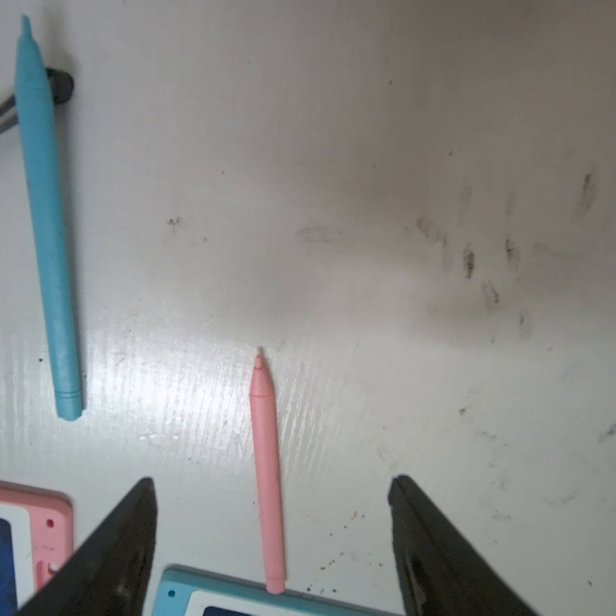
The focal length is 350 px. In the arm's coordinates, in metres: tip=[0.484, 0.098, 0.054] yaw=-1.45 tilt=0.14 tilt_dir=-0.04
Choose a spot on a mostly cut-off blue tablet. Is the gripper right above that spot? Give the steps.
Mostly cut-off blue tablet: at (182, 583)
Where the gripper would land: (265, 410)
Gap right in the picture ≈ -0.038 m
Gap up in the picture ≈ -0.088 m
Picture right, in the arm's axes = (cos(yaw), sin(yaw)) = (cos(-1.45), sin(-1.45)) = (0.121, -0.993)
Picture up, in the arm's axes = (-sin(yaw), cos(yaw)) = (0.993, 0.121)
Move = gap right * picture right + gap up * picture up = -0.038 * (0.121, -0.993) + (-0.088) * (0.993, 0.121) = (-0.092, 0.027) m
Goal = tip + move = (0.484, 0.098) + (-0.092, 0.027) = (0.392, 0.125) m
Length of the move = sqrt((-0.092)^2 + 0.027^2) = 0.096 m
Lined up (within 0.02 m)? 0.096 >= 0.02, so no
